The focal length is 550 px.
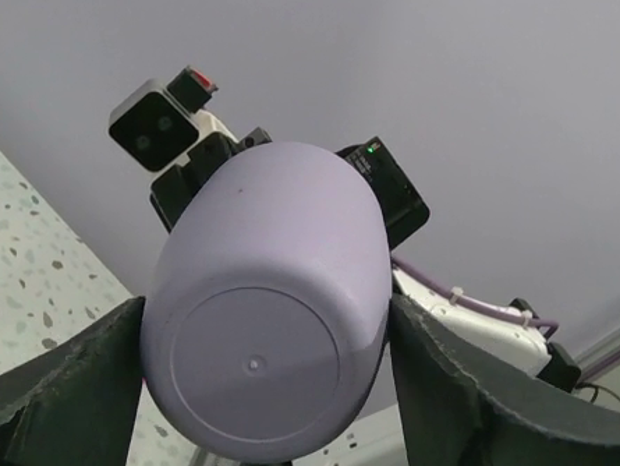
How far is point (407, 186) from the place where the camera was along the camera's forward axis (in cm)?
36.1

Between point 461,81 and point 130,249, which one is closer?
point 461,81

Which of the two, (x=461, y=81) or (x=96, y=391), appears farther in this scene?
(x=461, y=81)

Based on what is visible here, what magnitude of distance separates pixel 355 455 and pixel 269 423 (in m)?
0.489

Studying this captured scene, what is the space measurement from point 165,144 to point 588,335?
0.742 m

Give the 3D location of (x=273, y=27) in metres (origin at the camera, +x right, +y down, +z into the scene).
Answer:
(-0.051, -0.291, 0.758)

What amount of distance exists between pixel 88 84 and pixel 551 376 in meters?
0.723

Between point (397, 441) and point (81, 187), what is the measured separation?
1.954ft

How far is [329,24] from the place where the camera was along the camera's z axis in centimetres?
74.9

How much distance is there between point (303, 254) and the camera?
0.119 meters

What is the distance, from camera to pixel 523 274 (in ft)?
2.653

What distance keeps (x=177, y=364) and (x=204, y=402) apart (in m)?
0.011

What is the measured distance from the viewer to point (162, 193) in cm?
29.7

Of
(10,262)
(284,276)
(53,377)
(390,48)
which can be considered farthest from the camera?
(390,48)

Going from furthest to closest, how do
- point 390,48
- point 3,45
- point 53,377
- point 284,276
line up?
point 3,45, point 390,48, point 284,276, point 53,377

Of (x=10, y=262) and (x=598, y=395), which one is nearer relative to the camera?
(x=10, y=262)

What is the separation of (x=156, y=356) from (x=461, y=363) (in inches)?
2.57

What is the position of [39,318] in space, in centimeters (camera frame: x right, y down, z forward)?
(-31.8, 10.0, 63.4)

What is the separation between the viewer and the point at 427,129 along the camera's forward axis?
2.527 feet

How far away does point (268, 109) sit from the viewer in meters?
0.787

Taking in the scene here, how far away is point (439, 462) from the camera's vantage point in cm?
9.8

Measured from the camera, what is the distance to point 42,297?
2.166 feet

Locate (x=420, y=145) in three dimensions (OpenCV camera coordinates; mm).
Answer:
(157, -125, 776)
